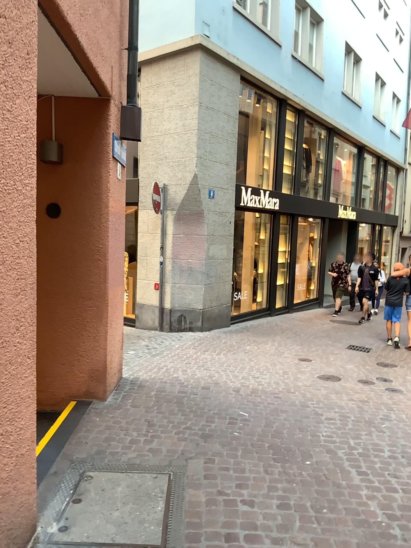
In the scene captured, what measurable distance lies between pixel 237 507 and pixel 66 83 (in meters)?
3.23

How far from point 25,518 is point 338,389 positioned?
362 cm

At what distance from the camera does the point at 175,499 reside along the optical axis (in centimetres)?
262

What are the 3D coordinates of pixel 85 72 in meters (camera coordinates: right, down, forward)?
(-0.85, -1.40, 3.27)

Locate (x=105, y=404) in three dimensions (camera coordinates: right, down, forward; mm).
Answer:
(-900, 1233, 4117)

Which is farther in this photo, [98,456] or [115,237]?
[115,237]

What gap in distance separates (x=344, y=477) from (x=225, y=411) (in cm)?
137

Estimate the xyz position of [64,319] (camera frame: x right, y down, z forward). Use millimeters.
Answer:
(-1276, 463, 4145)

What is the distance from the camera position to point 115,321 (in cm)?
474

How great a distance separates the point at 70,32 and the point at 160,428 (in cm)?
288

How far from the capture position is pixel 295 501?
2.65 meters

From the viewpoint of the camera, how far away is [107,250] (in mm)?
4332

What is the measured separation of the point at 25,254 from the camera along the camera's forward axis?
1.93 meters

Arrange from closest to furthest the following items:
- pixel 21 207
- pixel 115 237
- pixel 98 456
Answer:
pixel 21 207, pixel 98 456, pixel 115 237

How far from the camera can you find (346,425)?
3900mm

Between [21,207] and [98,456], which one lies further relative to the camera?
[98,456]

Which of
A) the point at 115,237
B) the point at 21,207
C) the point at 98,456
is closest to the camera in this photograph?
the point at 21,207

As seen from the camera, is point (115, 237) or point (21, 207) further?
point (115, 237)

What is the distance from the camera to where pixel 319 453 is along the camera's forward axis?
3.31 metres

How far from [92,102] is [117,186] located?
2.59ft

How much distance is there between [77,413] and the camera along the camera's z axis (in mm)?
3852

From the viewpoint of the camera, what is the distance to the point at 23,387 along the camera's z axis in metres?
1.94

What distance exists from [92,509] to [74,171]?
8.95ft
